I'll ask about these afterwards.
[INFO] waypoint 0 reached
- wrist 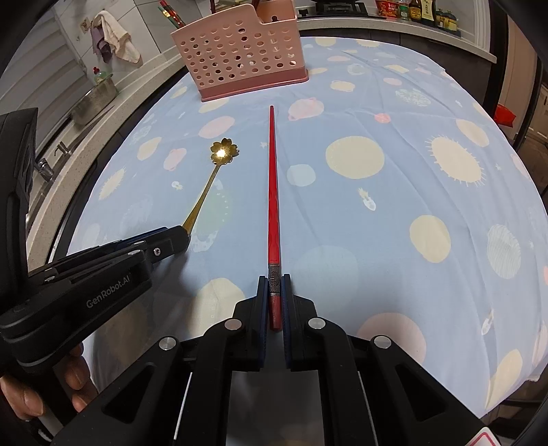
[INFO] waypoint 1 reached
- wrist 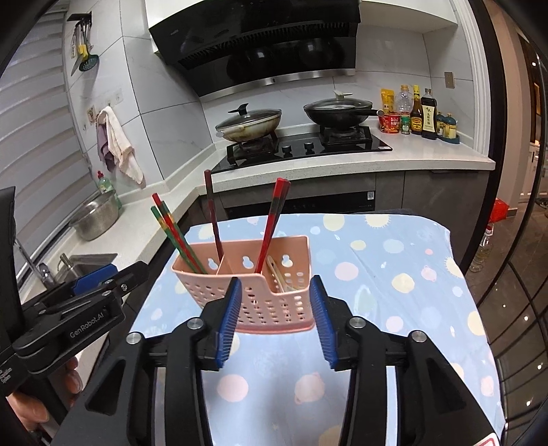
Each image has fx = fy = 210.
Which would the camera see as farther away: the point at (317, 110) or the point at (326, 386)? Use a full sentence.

Of the point at (317, 110) and the point at (326, 386), the one sitting further away is the point at (317, 110).

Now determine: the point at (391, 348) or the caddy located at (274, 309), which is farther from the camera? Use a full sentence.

Seen from the camera, of the point at (391, 348) and the caddy located at (274, 309) the further one is the caddy located at (274, 309).

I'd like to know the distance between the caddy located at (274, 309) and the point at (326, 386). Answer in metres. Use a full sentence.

The caddy located at (274, 309) and the point at (326, 386) sit about 0.136 metres from each other.

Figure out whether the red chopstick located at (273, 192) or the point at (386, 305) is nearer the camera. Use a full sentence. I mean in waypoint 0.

Of the point at (386, 305) and the red chopstick located at (273, 192), the shallower in depth is the point at (386, 305).

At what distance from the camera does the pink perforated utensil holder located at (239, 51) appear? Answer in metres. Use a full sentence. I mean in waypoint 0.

The depth of the pink perforated utensil holder located at (239, 51) is 0.218 metres.

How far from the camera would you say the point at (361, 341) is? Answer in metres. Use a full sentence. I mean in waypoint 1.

In camera coordinates, the point at (361, 341) has a depth of 0.067 metres.

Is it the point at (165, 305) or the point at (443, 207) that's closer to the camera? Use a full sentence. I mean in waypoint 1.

Out of the point at (165, 305) and the point at (443, 207), closest to the camera is the point at (165, 305).

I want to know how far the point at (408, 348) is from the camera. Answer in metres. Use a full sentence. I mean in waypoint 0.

As far as I can tell, the point at (408, 348) is 0.088 metres from the camera.

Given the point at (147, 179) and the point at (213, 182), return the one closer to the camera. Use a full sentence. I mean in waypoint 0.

The nearer to the camera, of the point at (147, 179) and the point at (213, 182), is the point at (213, 182).

